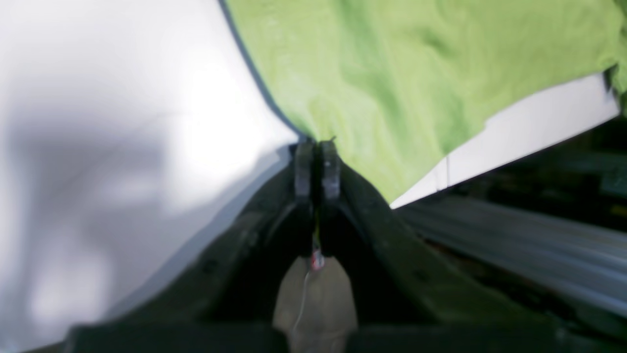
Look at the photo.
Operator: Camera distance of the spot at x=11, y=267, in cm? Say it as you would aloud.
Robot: Nine centimetres.
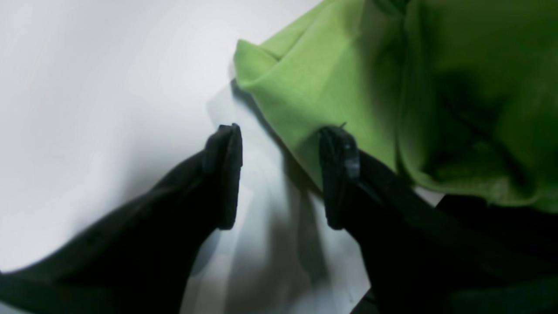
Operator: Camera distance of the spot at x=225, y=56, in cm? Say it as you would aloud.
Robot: Thirteen centimetres.
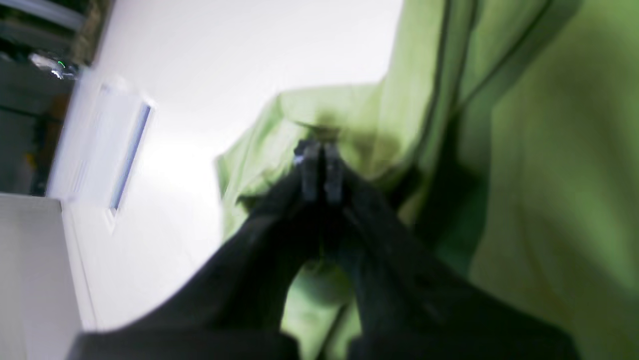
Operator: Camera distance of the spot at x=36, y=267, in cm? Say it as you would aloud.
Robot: Sixty centimetres.
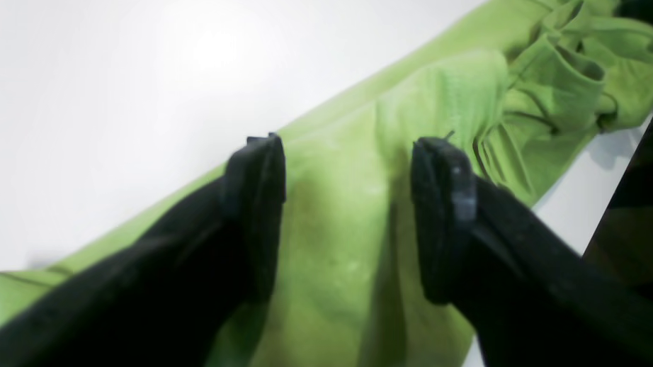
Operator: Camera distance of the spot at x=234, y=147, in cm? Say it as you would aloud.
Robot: Sixteen centimetres.
